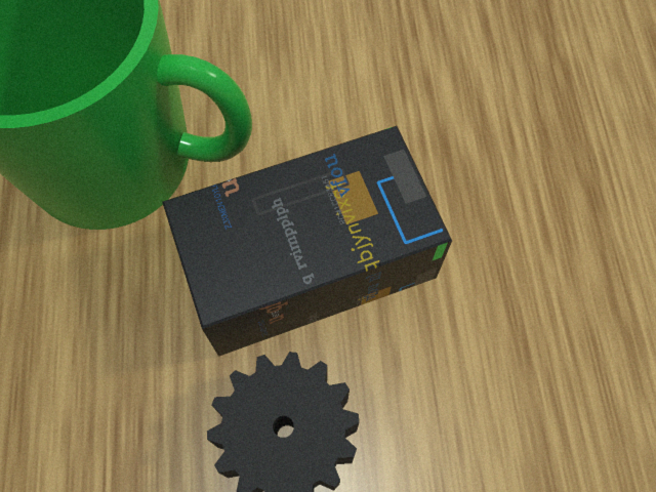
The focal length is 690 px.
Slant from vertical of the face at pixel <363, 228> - 90 deg
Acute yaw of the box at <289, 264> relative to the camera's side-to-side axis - 20 deg
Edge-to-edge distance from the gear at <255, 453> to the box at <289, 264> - 1.1 cm
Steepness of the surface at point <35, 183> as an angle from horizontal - 86 deg
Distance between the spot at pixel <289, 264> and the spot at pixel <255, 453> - 6.3 cm
